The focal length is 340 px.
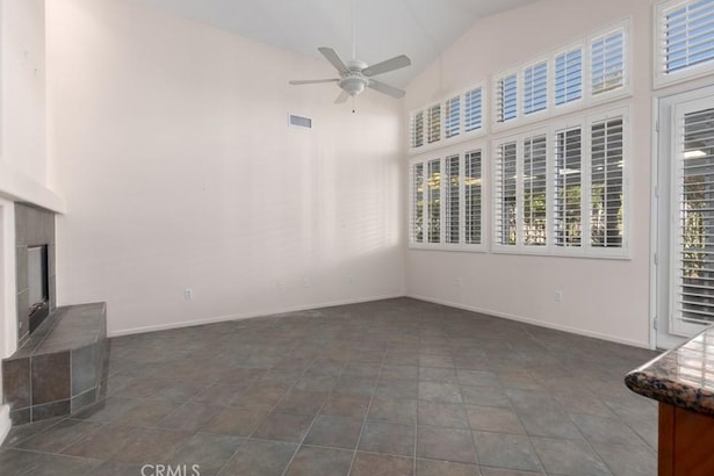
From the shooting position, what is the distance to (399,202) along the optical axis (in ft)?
21.1

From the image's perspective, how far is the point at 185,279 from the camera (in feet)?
14.7

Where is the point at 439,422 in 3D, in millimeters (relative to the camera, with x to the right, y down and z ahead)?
(540, 1201, 2215)

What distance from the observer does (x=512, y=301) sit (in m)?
4.69

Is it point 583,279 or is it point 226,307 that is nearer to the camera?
point 583,279

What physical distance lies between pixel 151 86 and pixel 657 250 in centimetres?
607

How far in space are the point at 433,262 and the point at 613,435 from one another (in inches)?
154

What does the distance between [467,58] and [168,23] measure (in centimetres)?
421

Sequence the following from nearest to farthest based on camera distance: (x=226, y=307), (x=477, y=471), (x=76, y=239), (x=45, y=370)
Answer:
(x=477, y=471), (x=45, y=370), (x=76, y=239), (x=226, y=307)

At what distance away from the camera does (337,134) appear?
5.71 meters

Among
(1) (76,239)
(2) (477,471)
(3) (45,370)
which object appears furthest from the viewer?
(1) (76,239)

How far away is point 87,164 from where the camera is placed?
394 cm

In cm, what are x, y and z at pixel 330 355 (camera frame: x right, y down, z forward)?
(-27, 118, 340)

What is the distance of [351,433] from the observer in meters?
2.10

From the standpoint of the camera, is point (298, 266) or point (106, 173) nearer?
point (106, 173)

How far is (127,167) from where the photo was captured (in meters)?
4.13

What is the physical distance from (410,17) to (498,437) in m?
5.04

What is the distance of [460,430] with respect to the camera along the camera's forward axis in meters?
2.12

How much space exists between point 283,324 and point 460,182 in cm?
343

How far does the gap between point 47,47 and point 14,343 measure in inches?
128

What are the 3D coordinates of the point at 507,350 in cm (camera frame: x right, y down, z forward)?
(157, 116, 351)

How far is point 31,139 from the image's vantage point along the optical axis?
300cm

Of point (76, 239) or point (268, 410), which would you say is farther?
point (76, 239)
